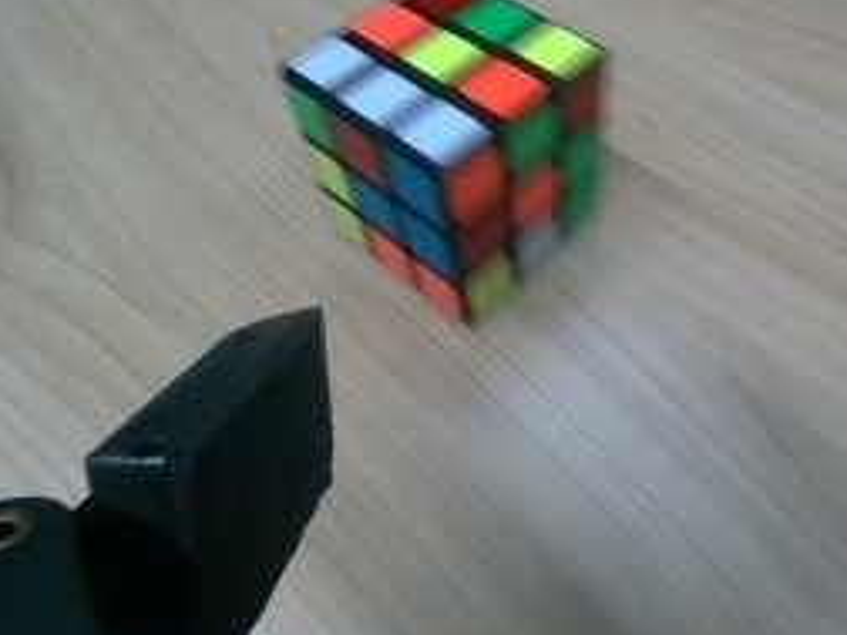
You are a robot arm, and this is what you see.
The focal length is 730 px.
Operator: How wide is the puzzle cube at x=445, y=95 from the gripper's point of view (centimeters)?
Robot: 7.6
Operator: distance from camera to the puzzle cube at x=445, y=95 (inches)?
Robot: 6.4
